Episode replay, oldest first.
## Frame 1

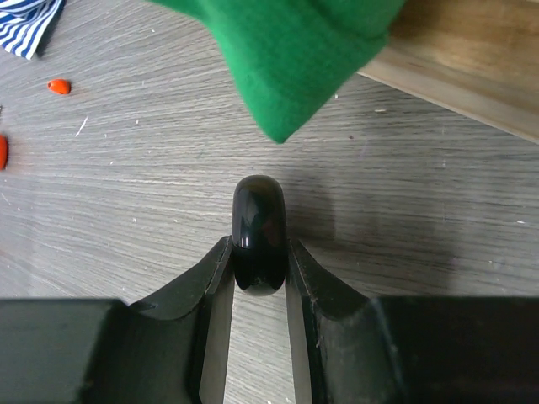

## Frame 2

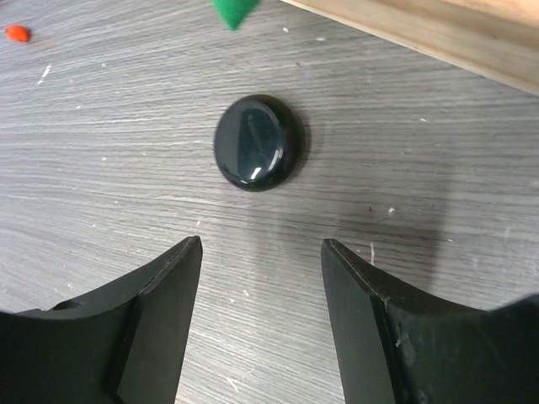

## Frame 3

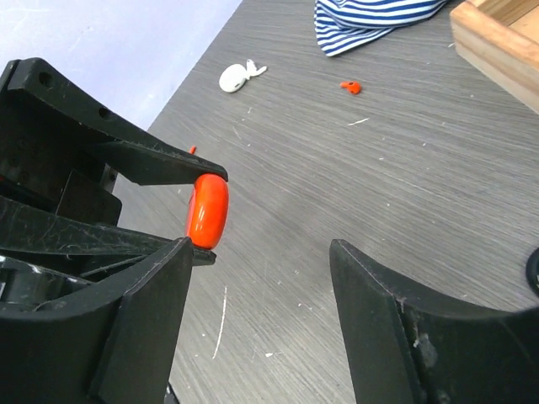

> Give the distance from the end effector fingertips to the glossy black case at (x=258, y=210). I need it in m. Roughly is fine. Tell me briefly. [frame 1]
roughly 0.03 m
